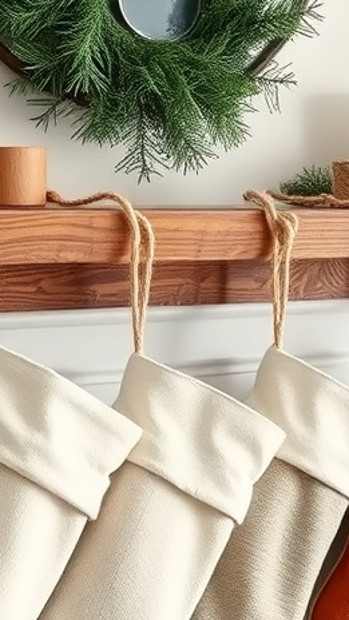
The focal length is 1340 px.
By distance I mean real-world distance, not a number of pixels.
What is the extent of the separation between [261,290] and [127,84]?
27 cm

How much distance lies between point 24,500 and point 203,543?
0.19 m

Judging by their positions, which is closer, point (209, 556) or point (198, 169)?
point (209, 556)

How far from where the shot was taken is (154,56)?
4.53 feet

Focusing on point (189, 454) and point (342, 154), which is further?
point (342, 154)

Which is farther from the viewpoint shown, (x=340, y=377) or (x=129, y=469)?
(x=340, y=377)

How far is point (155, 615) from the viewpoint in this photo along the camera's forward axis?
1.22m

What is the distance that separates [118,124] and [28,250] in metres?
0.27

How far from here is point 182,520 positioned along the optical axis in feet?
4.10

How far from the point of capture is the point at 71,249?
1.22 meters

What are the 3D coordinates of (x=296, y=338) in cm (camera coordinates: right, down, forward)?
(14, 3, 151)

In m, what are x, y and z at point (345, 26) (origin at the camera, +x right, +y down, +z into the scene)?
(0.21, -0.35, 1.66)

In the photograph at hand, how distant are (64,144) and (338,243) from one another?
1.04ft

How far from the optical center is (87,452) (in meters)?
1.20

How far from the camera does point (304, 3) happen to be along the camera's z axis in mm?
1564

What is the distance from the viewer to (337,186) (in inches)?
58.6

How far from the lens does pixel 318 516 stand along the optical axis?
4.40ft

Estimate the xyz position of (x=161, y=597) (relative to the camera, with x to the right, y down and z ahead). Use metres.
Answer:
(-0.01, 0.27, 1.23)

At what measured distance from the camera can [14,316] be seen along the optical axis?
131 centimetres

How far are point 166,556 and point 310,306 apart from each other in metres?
0.40

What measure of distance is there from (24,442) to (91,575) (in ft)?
0.52
